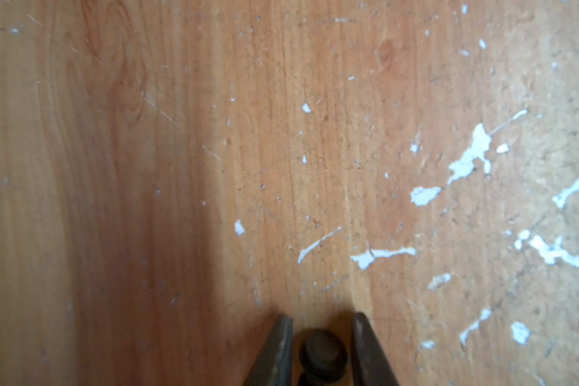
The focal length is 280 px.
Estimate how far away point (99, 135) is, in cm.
10.9
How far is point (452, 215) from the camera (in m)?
0.09
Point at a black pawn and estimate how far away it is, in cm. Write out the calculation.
Location: (324, 355)
Opposite edges: (303, 369), (343, 374)
Span in the image = √((343 - 303)² + (374 - 369)²) = 40 px
Real span ≈ 1.2 cm
Distance = focal length × real span / span in the image = 280 × 1.2 / 40 = 8.4 cm
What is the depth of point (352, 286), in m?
0.10
